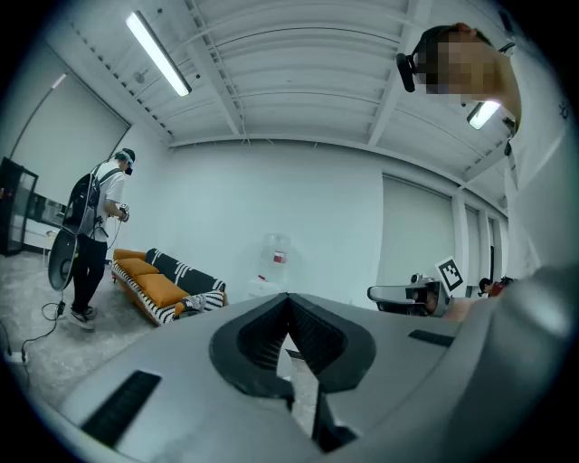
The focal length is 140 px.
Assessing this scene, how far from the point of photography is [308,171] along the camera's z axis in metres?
1.74

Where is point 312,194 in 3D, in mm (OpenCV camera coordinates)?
(308, -419, 1652)

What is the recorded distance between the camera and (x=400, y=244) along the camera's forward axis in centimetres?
149.1

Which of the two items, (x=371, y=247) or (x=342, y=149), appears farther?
(x=342, y=149)

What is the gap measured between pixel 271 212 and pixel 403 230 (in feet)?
5.86

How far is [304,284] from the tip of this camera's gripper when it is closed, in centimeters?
142.2

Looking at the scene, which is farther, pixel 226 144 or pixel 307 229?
pixel 226 144

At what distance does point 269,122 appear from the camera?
68.60 inches

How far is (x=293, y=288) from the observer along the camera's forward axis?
141.1cm

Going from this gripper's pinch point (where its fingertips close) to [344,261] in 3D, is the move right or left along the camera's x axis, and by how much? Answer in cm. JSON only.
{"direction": "right", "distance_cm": 61.3}

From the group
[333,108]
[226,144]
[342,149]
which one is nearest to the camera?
[333,108]

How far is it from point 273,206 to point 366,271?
52.71 inches

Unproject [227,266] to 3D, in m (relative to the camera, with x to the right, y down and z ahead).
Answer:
(-0.745, 0.471, 1.572)

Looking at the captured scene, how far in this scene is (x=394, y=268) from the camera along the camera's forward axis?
142.6cm

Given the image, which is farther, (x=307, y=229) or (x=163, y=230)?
(x=163, y=230)

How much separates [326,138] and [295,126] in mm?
514

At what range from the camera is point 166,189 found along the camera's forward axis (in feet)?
6.89

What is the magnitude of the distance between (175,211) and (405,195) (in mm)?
3702

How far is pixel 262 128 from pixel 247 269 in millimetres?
2040

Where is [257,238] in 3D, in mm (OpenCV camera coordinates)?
(-365, 119, 1607)

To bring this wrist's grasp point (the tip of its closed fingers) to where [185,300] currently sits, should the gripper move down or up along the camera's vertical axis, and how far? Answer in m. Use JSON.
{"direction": "down", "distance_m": 0.556}

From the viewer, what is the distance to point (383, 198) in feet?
5.05

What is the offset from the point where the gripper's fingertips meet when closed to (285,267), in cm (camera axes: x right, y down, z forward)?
(-3.2, 33.8, 122.7)

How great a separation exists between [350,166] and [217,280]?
2.29 metres

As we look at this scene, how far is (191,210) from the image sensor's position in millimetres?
1869

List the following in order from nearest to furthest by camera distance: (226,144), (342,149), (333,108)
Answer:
1. (333,108)
2. (342,149)
3. (226,144)

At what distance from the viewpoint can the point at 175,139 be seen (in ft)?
7.43
